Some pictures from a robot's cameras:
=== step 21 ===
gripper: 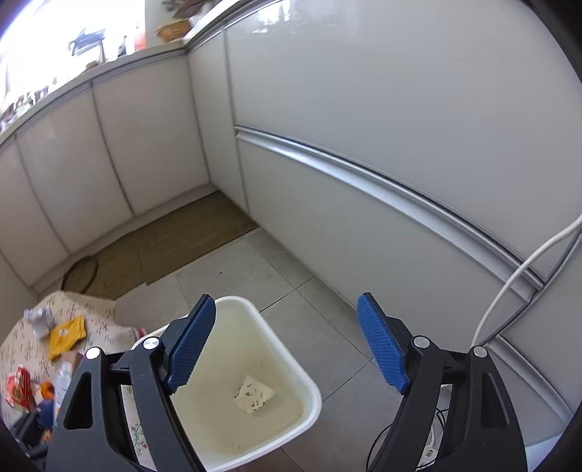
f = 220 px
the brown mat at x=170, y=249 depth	79.1 cm.
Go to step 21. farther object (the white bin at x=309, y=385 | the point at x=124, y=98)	The point at x=124, y=98.
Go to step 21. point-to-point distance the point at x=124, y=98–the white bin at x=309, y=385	100.3 cm.
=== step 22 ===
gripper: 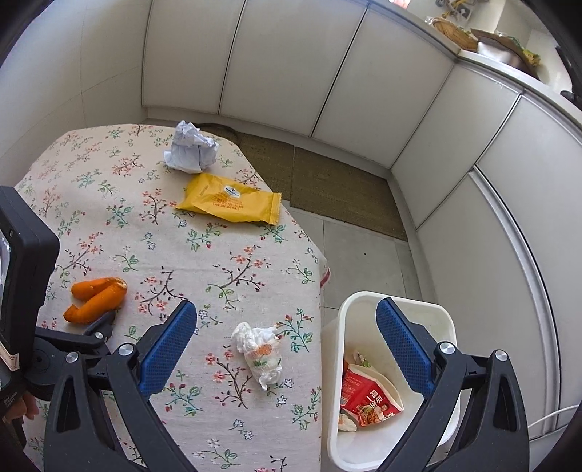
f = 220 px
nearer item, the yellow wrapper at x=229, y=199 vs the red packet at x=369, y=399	The yellow wrapper.
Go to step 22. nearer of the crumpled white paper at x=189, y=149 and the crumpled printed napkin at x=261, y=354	The crumpled printed napkin.
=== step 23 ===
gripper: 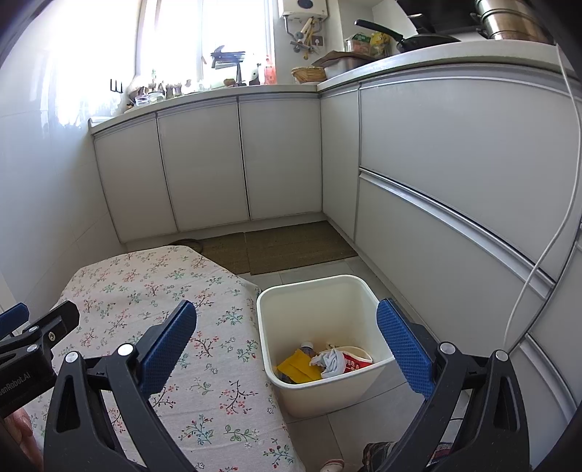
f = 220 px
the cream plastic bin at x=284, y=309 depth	46.0 cm.
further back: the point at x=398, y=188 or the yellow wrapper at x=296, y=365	The point at x=398, y=188.
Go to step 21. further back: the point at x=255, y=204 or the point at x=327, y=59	The point at x=255, y=204.
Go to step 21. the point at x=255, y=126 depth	47.6 cm.
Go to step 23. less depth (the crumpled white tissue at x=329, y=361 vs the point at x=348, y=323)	The crumpled white tissue at x=329, y=361.
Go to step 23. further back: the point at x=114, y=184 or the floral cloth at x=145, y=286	The point at x=114, y=184.
